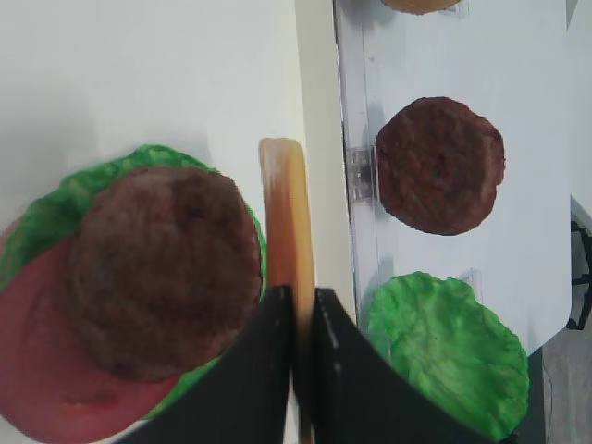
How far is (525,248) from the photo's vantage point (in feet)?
1.617

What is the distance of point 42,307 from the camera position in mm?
163

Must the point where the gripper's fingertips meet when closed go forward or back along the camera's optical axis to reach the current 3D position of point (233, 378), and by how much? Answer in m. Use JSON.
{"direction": "back", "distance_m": 0.045}

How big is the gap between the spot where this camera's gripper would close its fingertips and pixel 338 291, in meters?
0.173

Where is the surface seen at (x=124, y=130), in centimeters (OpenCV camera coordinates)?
(-8.1, -3.3, 21.4)

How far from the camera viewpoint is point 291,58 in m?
0.276

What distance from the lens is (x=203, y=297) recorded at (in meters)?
0.186

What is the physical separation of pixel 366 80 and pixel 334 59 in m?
0.051

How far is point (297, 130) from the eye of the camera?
0.282 meters

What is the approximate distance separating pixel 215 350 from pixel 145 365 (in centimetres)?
3.0

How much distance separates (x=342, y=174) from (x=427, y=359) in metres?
0.143

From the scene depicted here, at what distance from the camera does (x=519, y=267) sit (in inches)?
19.06

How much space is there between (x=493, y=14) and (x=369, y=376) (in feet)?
1.477

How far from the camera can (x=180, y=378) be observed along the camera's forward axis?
0.203 metres

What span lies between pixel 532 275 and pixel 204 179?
1.447 ft

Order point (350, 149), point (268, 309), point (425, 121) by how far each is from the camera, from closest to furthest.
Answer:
1. point (268, 309)
2. point (425, 121)
3. point (350, 149)

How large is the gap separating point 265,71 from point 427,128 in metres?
0.106

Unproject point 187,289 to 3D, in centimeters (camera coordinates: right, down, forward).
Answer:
(-4.4, 3.5, 18.0)

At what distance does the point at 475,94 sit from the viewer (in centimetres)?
41.9

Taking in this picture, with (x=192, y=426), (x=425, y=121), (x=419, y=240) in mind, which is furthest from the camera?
(x=419, y=240)

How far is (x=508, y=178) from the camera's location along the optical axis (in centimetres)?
46.1

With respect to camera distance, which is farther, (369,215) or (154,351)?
(369,215)

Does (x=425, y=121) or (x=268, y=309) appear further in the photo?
(x=425, y=121)

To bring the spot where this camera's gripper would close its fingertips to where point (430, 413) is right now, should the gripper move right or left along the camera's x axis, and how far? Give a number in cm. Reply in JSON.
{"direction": "right", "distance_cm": 1.8}

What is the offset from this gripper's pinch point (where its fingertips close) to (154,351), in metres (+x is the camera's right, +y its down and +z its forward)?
(-0.055, 0.028, 0.050)

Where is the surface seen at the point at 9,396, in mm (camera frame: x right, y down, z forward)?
(-98, 67, 156)

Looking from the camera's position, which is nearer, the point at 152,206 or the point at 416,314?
the point at 152,206
